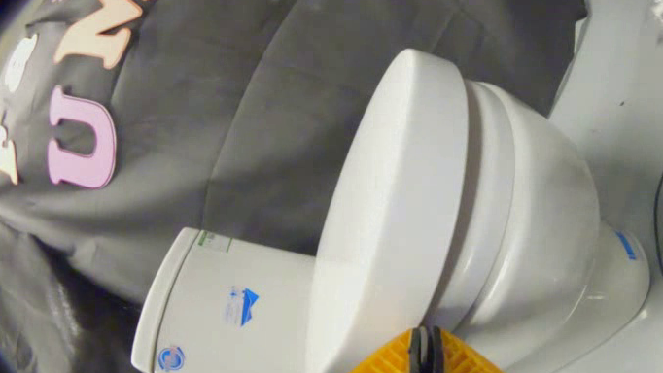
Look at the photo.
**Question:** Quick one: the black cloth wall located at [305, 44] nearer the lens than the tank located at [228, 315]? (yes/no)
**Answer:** No

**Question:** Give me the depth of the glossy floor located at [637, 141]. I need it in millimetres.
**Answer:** Around 376 millimetres

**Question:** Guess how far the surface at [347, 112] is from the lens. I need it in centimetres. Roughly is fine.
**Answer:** Around 69 centimetres

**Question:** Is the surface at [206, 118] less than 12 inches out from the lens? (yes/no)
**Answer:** No

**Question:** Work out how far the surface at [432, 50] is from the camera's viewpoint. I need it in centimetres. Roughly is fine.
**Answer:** Around 63 centimetres

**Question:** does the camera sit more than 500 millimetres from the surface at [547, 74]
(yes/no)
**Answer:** Yes

